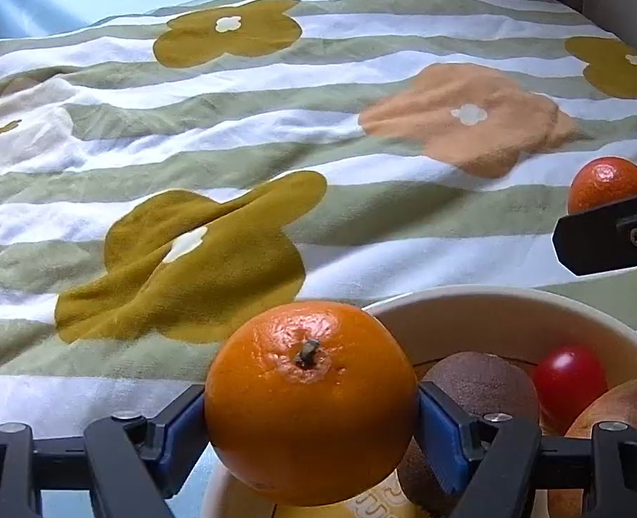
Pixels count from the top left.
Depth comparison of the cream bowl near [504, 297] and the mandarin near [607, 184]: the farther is the cream bowl.
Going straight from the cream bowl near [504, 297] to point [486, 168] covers 0.421 m.
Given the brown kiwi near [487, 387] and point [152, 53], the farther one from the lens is point [152, 53].
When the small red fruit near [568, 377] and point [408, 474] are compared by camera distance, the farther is the small red fruit near [568, 377].
